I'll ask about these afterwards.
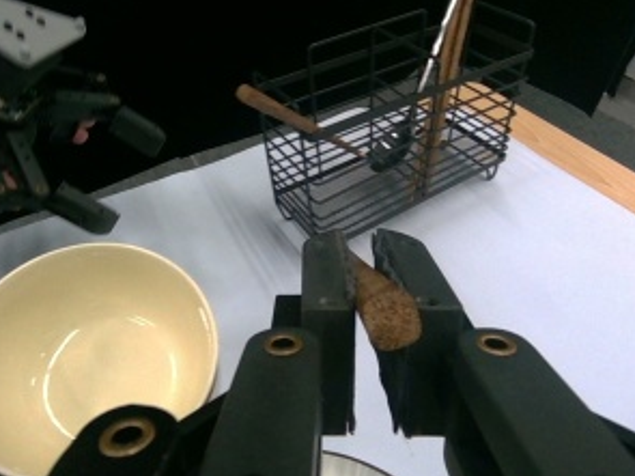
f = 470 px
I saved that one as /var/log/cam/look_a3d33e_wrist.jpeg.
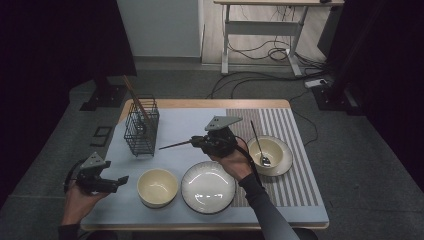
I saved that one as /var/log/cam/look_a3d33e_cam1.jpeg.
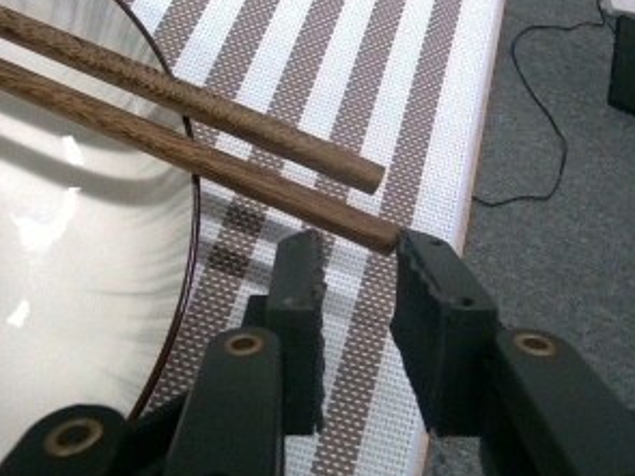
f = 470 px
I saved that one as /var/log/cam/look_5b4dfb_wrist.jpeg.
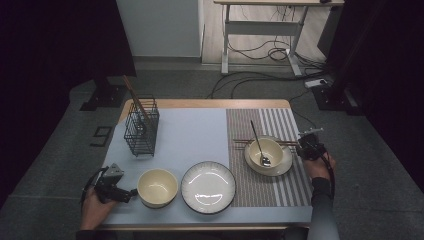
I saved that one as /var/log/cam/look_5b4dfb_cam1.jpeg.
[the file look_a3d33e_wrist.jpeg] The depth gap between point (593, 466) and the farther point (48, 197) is 0.239 m.
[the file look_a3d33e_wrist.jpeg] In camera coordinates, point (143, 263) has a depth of 0.263 m.
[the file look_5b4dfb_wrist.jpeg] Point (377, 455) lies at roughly 0.127 m from the camera.
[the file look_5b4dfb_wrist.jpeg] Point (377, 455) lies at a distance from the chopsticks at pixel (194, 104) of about 0.101 m.
